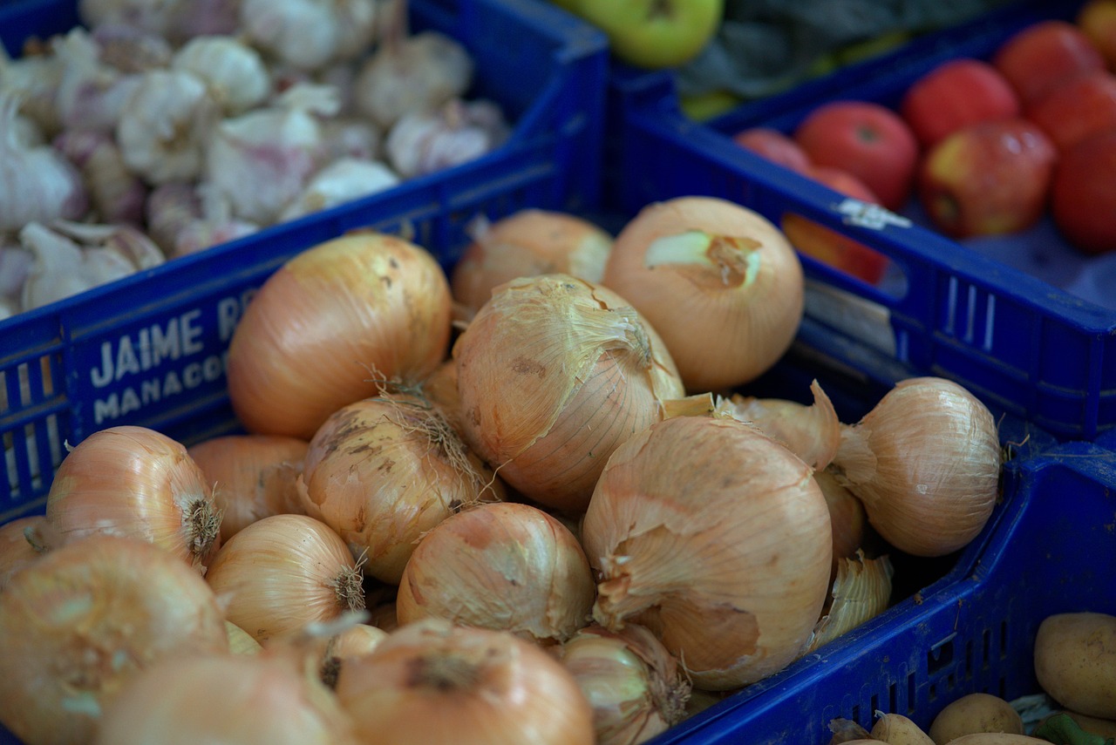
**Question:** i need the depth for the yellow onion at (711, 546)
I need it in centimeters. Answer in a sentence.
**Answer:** The camera is separated from the yellow onion at (711, 546) by 50.5 centimeters.

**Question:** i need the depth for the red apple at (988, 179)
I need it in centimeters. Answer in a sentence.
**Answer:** The camera is separated from the red apple at (988, 179) by 82.8 centimeters.

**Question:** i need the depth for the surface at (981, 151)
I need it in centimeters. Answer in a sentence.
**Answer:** The camera is separated from the surface at (981, 151) by 83.5 centimeters.

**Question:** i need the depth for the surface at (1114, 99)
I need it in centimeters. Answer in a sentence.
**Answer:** The camera is separated from the surface at (1114, 99) by 85.2 centimeters.

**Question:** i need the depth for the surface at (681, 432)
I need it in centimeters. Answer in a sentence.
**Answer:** The camera is separated from the surface at (681, 432) by 52.5 centimeters.

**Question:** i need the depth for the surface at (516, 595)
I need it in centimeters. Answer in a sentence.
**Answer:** The camera is separated from the surface at (516, 595) by 51.8 centimeters.

